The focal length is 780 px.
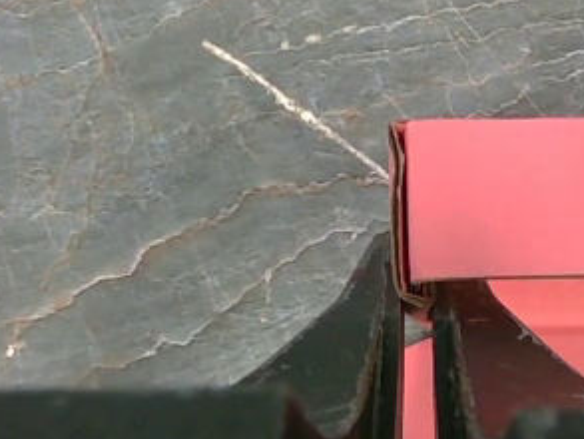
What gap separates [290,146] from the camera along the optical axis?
0.637 feet

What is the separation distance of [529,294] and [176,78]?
0.336ft

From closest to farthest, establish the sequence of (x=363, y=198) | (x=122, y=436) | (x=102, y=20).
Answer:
(x=122, y=436), (x=363, y=198), (x=102, y=20)

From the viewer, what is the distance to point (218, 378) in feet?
0.620

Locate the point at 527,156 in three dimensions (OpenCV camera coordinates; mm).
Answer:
(32, -8, 102)

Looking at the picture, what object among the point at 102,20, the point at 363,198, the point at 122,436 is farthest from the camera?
the point at 102,20

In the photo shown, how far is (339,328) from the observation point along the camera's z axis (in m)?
0.102

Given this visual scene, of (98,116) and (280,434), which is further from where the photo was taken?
(98,116)

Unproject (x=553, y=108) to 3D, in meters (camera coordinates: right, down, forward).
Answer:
(0.063, -0.027, 0.181)

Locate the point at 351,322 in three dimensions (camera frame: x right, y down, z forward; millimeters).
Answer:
(8, 13, 103)

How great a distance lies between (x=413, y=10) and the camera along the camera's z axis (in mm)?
193

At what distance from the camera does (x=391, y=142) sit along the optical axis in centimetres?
11.0

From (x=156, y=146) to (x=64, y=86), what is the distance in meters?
0.030

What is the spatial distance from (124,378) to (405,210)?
11.0cm

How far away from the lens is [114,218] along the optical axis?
0.661 feet

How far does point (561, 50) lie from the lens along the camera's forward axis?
183mm

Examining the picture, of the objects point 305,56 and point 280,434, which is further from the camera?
point 305,56

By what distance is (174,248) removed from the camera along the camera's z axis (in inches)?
7.74

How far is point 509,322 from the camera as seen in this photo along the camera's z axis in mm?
100

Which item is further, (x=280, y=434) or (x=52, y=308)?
(x=52, y=308)

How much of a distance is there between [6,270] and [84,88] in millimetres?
48

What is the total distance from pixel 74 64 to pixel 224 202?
0.055 metres

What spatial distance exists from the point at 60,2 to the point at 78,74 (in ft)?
0.070
